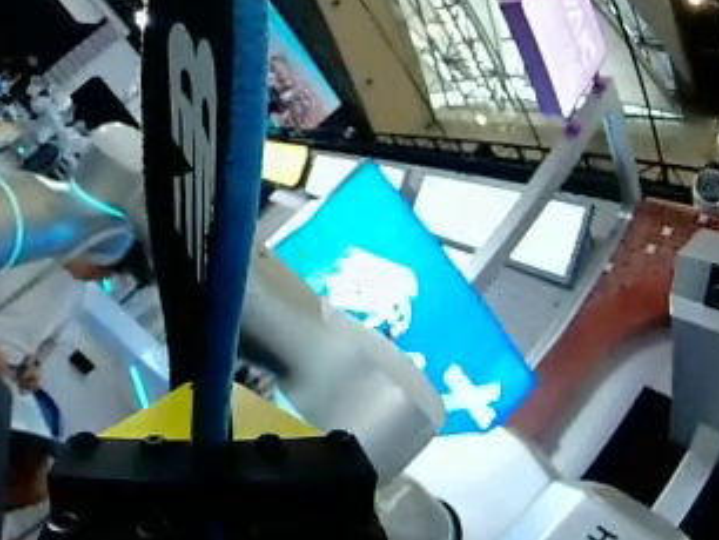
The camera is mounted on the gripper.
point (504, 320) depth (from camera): 283.2 centimeters
